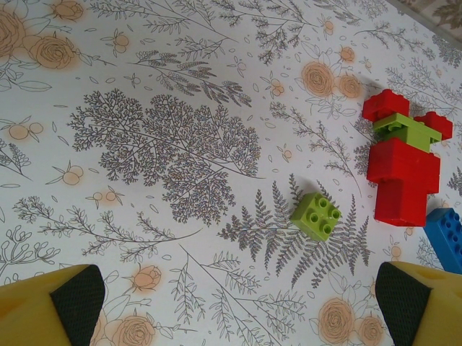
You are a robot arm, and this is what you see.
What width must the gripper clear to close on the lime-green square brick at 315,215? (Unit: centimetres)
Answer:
about 3.5 centimetres
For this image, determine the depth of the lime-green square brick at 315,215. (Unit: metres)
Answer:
about 0.244 metres
